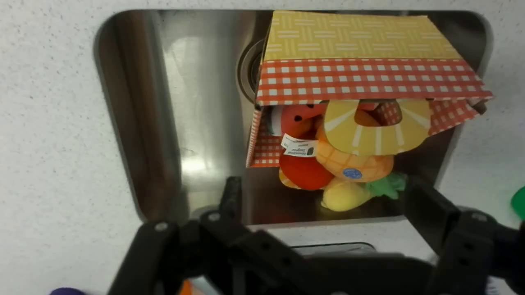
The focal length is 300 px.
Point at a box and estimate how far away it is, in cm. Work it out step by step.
Pixel: (345, 57)
Opposite edges: (256, 88), (492, 97)
Apparent size = √((492 − 256)² + (97 − 88)²) = 236 px
Real size ≈ 17.5 cm
Depth = focal length × real size ÷ apparent size = 300 × 17.5 ÷ 236 = 22.2 cm
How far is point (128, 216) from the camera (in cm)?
37.0
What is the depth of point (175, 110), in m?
0.33
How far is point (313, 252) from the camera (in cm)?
48.8
